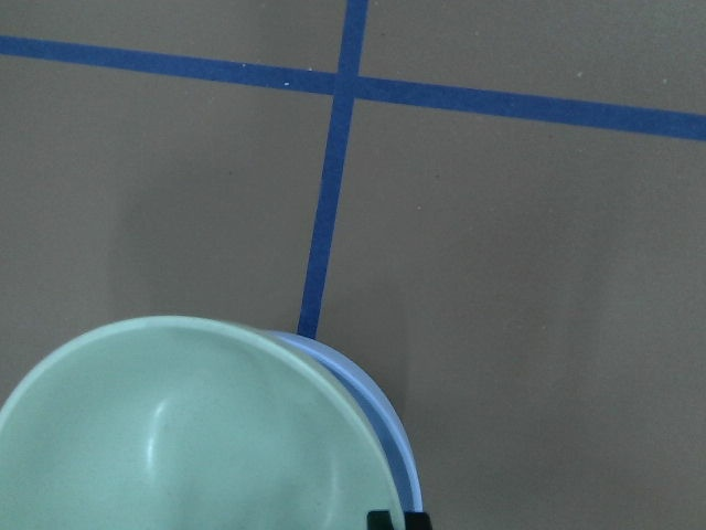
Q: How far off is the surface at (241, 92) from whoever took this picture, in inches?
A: 9.6 in
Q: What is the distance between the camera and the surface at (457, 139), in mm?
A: 223 mm
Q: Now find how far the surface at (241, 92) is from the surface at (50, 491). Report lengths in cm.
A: 18.2 cm
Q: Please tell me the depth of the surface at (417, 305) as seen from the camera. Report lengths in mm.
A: 235 mm
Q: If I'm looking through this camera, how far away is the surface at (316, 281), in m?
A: 0.246 m
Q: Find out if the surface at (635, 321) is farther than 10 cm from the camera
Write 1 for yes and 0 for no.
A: 1
